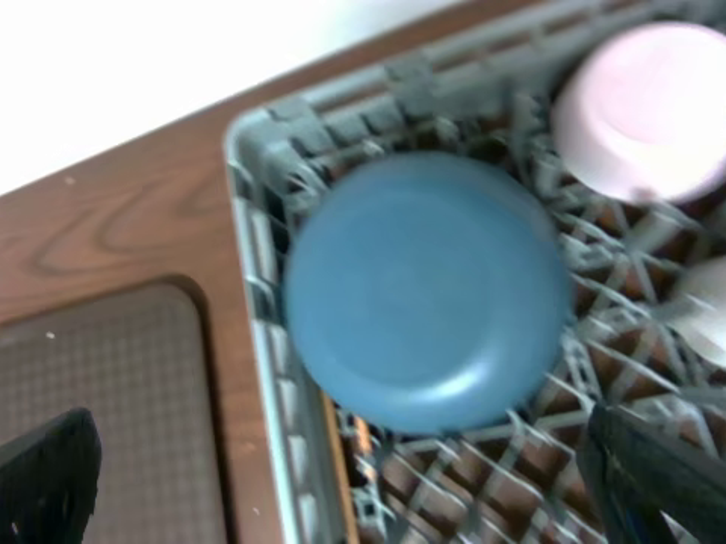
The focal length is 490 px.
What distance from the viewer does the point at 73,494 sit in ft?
0.274

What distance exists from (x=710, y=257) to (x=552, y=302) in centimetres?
15.2

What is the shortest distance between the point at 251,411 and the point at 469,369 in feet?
0.733

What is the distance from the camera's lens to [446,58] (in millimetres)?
363

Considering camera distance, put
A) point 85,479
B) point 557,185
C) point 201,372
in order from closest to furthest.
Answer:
point 85,479
point 557,185
point 201,372

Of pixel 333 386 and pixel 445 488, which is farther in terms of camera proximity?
pixel 445 488

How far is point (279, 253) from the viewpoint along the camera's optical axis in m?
0.401

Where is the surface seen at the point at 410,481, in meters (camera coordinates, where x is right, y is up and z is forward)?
(0.036, -0.161, 0.379)

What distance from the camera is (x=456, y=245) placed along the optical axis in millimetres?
295

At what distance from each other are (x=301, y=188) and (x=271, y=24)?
15.0cm

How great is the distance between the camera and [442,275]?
29.7 cm

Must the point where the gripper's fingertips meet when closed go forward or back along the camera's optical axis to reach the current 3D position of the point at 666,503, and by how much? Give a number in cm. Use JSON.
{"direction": "back", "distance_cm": 1.8}

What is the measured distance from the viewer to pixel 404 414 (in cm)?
31.0

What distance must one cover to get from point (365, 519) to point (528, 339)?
0.196 metres

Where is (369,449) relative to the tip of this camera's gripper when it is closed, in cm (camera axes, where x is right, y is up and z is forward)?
(1.1, -10.3, 28.7)

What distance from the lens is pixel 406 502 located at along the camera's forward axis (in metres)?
0.378

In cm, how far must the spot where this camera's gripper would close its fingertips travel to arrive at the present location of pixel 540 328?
22.5

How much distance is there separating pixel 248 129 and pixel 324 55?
162mm

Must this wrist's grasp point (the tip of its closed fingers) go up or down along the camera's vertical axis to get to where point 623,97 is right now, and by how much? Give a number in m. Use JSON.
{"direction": "up", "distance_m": 0.144}

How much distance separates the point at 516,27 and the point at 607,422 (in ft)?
1.096

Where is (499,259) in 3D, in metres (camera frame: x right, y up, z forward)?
(0.078, 0.007, 0.289)

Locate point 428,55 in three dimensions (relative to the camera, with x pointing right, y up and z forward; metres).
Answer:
(0.047, 0.157, 0.357)

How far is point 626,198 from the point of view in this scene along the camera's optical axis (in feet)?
1.131

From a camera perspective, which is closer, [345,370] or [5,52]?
[345,370]

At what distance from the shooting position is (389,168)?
32.4cm

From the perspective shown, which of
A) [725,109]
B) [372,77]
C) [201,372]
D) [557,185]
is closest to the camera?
[725,109]

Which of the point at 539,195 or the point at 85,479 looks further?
the point at 539,195
